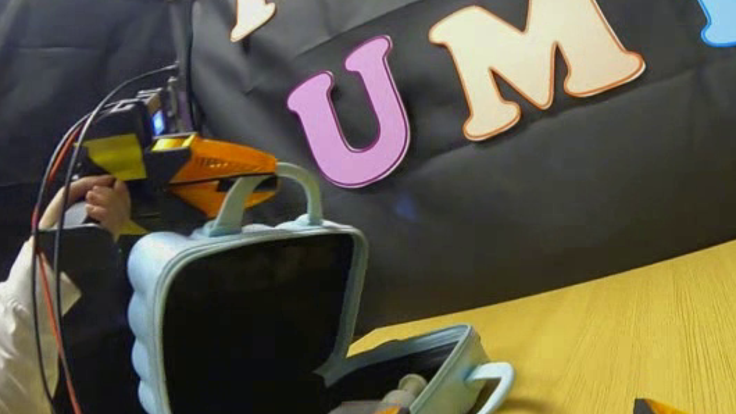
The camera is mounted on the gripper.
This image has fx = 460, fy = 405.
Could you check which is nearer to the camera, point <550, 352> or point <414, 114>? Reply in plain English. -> Looks like point <550, 352>.
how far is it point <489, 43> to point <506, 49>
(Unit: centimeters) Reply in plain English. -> Looks like 4.0 centimeters.
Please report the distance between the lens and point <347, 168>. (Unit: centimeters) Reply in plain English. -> About 102.7 centimeters.
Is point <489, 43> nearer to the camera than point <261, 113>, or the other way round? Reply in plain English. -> That's point <489, 43>.
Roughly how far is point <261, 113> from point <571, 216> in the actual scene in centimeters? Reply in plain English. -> It's about 86.7 centimeters.
